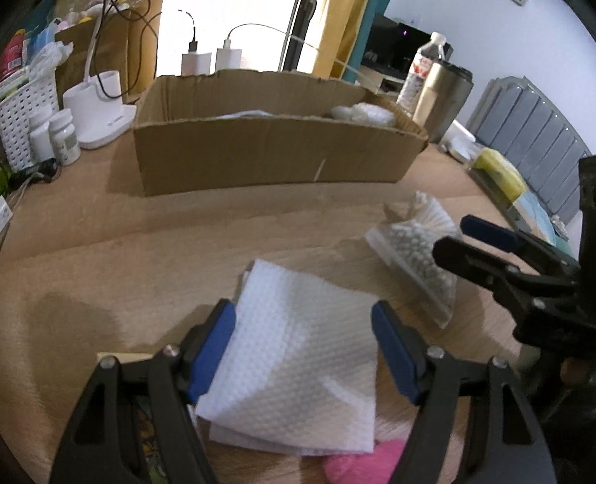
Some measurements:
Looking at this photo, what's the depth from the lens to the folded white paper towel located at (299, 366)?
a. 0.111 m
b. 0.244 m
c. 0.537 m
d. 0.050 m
a

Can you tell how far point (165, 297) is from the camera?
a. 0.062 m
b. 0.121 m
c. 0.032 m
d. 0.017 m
b

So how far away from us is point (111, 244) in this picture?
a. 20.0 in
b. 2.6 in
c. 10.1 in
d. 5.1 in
d

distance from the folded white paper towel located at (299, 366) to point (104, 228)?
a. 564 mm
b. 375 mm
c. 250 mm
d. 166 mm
d

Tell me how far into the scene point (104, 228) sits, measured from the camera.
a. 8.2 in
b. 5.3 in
b

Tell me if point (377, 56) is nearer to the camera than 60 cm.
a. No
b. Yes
a

